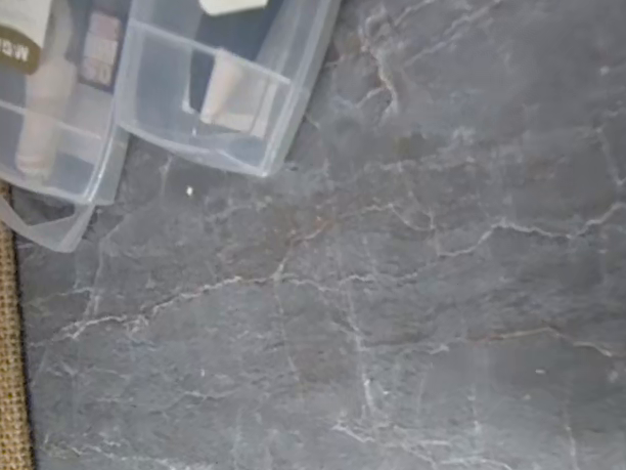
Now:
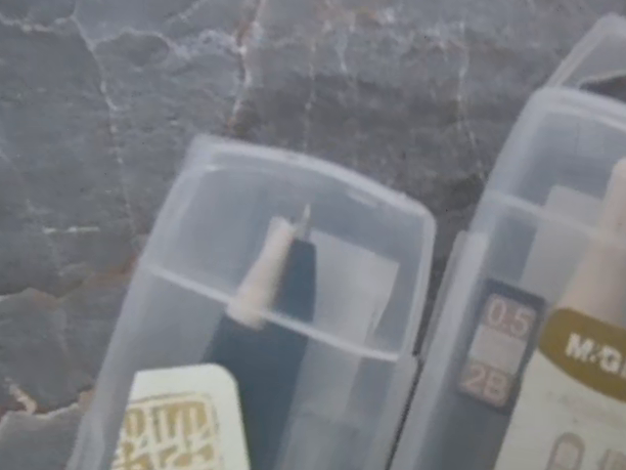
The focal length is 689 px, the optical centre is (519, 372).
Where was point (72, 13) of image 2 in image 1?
out of view
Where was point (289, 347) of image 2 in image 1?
out of view
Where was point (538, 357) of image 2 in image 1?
out of view
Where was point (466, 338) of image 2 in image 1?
out of view
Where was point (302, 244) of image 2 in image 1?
out of view
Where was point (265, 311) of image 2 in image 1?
out of view
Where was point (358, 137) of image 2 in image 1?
out of view
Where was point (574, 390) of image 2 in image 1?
out of view
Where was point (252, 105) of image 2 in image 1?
out of view
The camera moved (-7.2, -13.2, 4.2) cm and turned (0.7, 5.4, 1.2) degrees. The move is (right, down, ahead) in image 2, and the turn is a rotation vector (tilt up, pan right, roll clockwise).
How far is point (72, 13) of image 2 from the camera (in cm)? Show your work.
Same point in image 1: out of view, so can't triangulate
Depth by eye ≈ 12.1 cm
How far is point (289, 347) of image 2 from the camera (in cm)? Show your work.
Same point in image 1: out of view, so can't triangulate
Depth by eye ≈ 11.0 cm
